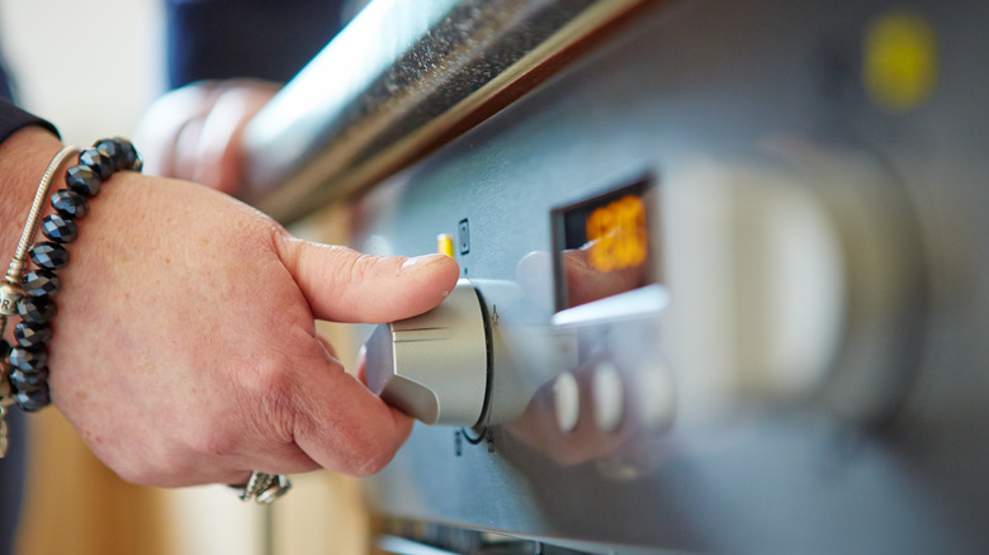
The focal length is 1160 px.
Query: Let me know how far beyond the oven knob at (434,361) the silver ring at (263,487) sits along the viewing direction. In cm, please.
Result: 10.8 centimeters
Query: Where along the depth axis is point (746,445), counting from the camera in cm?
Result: 24.9 centimeters
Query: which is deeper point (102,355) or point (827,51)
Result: Point (102,355)
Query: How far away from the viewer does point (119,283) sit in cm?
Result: 38.9 centimeters
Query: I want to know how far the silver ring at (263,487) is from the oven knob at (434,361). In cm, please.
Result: 14.2 centimeters
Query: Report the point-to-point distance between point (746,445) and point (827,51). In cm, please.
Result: 8.5 centimeters
